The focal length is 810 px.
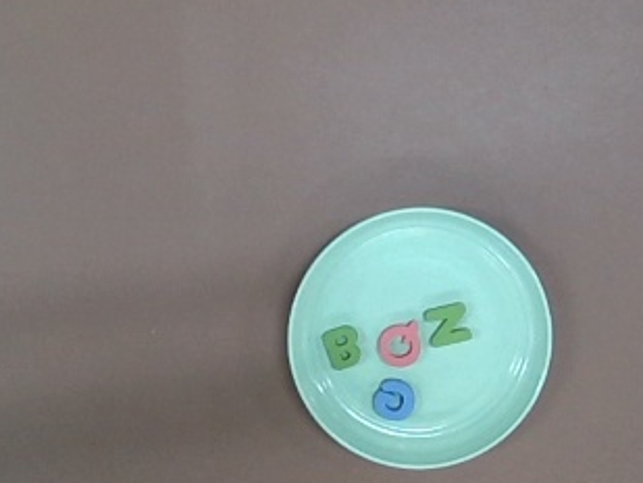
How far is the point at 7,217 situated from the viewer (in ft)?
2.074

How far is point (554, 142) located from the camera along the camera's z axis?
23.96 inches

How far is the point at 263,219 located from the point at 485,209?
172 mm

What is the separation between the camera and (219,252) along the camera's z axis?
628 mm

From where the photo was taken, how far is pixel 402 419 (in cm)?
62.5

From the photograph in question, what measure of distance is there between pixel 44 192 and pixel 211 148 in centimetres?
13.1

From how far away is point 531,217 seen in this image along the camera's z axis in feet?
2.016

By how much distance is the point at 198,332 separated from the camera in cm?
63.4

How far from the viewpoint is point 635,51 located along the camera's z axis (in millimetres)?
600

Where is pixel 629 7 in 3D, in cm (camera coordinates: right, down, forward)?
(23.7, -18.0, 59.7)

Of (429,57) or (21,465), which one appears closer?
(429,57)

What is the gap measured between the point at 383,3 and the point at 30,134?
0.939 feet

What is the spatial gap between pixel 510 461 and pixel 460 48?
32.5 centimetres

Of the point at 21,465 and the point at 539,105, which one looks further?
the point at 21,465

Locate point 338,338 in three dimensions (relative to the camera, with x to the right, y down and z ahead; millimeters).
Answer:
(14, 74, 622)

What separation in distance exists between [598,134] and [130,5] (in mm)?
371

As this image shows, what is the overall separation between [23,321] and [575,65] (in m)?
0.468

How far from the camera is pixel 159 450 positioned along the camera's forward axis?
643mm

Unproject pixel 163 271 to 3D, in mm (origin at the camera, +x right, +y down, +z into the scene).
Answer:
(-120, 23, 631)

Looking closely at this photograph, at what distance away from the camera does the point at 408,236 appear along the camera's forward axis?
613 mm
